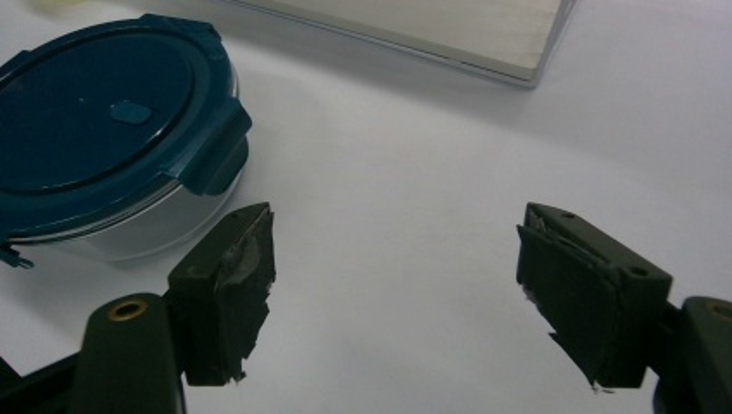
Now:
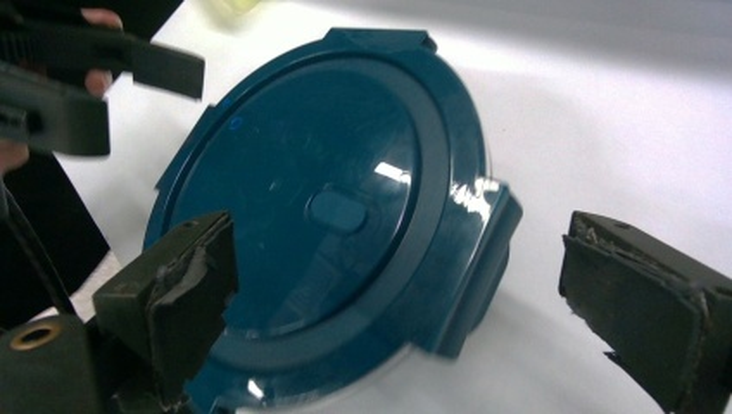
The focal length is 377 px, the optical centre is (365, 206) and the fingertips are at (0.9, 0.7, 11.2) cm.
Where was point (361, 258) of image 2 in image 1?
[144, 137]
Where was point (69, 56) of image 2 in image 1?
out of view
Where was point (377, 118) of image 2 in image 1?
[167, 65]
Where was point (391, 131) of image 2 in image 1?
[176, 73]
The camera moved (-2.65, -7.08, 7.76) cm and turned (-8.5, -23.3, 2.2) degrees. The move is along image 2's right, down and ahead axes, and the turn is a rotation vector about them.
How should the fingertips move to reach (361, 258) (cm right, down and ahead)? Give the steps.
In image 1: (144, 137)
Lens distortion: small
Corrected for the turn = (144, 137) rotated by (8.5, 23.3, -2.2) degrees = (311, 95)
Disparity in y = 95 − 258 = -163 px
Pixels from centre = 95 − 206 = -111 px
Depth = (focal length × move down − pixels from centre × move ahead) ÷ disparity = (377 × (-7.08) − (-111) × 7.76) ÷ (-163) = (-2669.16 − (-861.36)) ÷ (-163) = -1807.8 ÷ (-163) = 11.1 cm
Right of the camera = (x − centre x) × depth ÷ focal length = (361 − 365) × 11.1 ÷ 377 = -0.1 cm
Down from the camera = (y − centre y) × depth ÷ focal length = (258 − 206) × 11.1 ÷ 377 = 1.5 cm
From the fingertips = (right, down, depth) − fingertips = (-0.1, 1.5, 11.1) − (0.9, 0.7, 11.2) = (-1.0, 0.8, -0.1) cm
Between the fingers? yes
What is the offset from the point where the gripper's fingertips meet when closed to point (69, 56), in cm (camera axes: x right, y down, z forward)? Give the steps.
In image 1: out of view, so can't triangulate
Depth ≈ 19.1 cm
Right of the camera ≈ -15.2 cm
Down from the camera ≈ -7.7 cm
From the fingertips = (right, down, depth) − fingertips = (-15.2, -7.7, 19.1) − (0.9, 0.7, 11.2) = (-16.1, -8.4, 7.9) cm
Between the fingers? no
